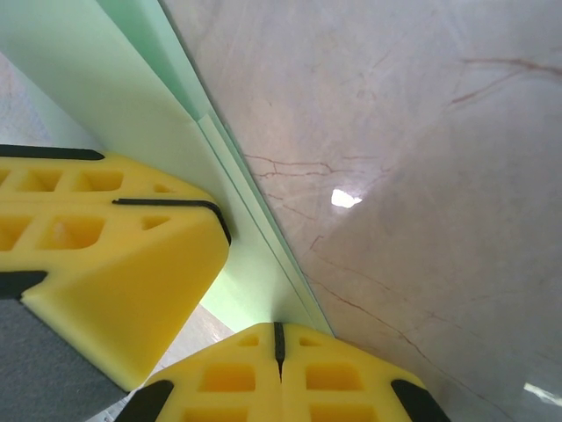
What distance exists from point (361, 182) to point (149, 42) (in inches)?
2.17

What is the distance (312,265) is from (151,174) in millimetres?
47

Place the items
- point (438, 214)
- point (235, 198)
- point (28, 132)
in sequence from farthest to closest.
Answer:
1. point (28, 132)
2. point (235, 198)
3. point (438, 214)

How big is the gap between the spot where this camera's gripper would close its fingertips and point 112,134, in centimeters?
7.6

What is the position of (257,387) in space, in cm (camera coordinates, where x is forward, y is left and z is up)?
(6.1, 0.3, -3.1)

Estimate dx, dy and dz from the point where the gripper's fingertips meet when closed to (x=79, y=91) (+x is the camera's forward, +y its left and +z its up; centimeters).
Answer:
(0.7, 5.9, 7.0)

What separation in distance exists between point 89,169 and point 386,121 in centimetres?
7.2

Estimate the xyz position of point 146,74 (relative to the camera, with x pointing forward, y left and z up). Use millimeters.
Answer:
(79, 30, 32)

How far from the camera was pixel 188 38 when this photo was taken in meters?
0.070

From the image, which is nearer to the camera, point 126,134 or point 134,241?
point 134,241

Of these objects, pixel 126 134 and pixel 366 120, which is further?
pixel 126 134

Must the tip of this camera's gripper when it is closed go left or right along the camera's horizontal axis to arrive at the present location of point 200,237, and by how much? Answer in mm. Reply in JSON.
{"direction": "left", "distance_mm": 18}

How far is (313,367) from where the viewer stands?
0.070 m

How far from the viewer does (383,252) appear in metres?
0.063

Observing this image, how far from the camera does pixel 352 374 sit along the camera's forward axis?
6.9 cm

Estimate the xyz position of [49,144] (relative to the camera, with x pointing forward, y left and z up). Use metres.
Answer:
(0.142, 0.094, 0.028)

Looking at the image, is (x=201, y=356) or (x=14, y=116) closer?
(x=201, y=356)

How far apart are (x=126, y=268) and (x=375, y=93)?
0.052 meters

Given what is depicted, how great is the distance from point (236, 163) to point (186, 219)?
0.054ft

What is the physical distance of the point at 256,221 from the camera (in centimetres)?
7.9

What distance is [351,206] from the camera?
6.3cm

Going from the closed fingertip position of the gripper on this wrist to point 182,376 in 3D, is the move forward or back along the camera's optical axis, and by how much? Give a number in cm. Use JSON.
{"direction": "back", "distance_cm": 2.8}

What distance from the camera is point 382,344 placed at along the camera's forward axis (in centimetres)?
7.3

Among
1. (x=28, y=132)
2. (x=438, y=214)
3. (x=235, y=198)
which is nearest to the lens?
(x=438, y=214)

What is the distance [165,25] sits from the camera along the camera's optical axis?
71 millimetres

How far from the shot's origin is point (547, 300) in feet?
0.162

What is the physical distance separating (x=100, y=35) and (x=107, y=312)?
6.6 cm
